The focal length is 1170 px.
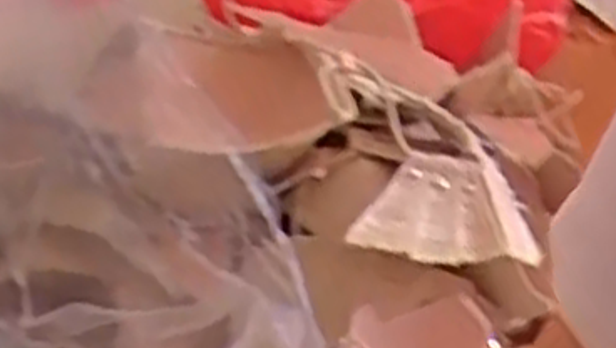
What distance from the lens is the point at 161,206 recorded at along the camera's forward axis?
0.64 metres

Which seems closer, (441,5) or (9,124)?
(9,124)

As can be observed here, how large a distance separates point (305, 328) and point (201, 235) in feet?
0.27

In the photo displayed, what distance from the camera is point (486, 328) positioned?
0.70 m

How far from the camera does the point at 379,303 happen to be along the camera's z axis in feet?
2.17

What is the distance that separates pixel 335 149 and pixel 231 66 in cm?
8.4

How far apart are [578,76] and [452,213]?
497 millimetres

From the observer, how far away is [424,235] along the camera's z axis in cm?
66.3

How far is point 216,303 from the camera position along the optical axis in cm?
59.2

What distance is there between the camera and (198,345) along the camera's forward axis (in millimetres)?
585

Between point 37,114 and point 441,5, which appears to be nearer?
point 37,114

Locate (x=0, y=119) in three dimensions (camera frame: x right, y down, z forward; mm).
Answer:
(-174, -31, 672)

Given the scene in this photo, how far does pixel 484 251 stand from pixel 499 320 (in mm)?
68

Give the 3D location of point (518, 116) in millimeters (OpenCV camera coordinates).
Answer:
(158, -43, 874)

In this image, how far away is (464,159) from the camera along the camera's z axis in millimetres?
681

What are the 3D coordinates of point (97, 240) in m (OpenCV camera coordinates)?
(-0.119, 0.038, 0.674)

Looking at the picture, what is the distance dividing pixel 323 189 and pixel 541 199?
166 mm

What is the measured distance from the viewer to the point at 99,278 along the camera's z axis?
69.0cm

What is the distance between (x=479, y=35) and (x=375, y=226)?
0.31 m

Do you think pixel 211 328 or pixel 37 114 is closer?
pixel 211 328

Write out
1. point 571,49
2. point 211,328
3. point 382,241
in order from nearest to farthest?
point 211,328 → point 382,241 → point 571,49

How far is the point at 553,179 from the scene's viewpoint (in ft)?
2.60

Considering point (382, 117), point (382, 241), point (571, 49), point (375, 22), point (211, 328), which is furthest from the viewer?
point (571, 49)
